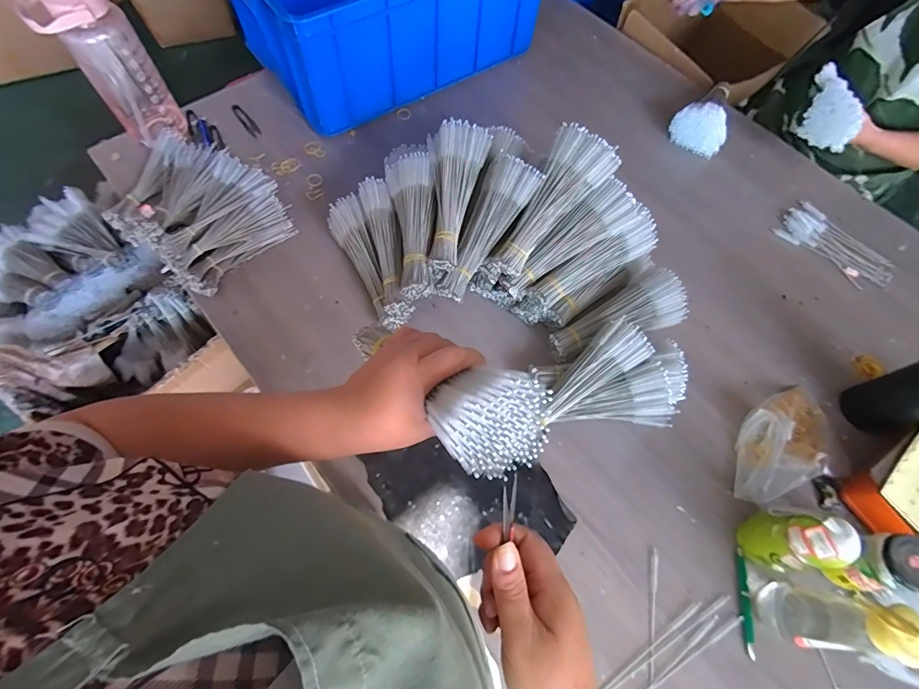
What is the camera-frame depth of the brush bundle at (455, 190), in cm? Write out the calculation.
Edges: (483, 126), (436, 283)
Real span parallel to the image plane ~ 25.8 cm
Span in pixels = sqrt((483 - 436)**2 + (283 - 126)**2) = 164 px
Focal length ~ 450 px
Distance from the camera = focal length * real span / span in pixels = 450 * 25.8 / 164 = 70.8 cm
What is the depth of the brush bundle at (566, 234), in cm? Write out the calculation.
Edges: (503, 294), (630, 192)
Real span parallel to the image plane ~ 26.3 cm
Span in pixels = sqrt((630 - 503)**2 + (294 - 192)**2) = 163 px
Distance from the camera = focal length * real span / span in pixels = 450 * 26.3 / 163 = 72.6 cm
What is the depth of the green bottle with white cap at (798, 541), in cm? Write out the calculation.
Edges: (735, 538), (862, 547)
Real span parallel to the image plane ~ 16.5 cm
Span in pixels = sqrt((862 - 735)**2 + (547 - 538)**2) = 127 px
Distance from the camera = focal length * real span / span in pixels = 450 * 16.5 / 127 = 58.5 cm
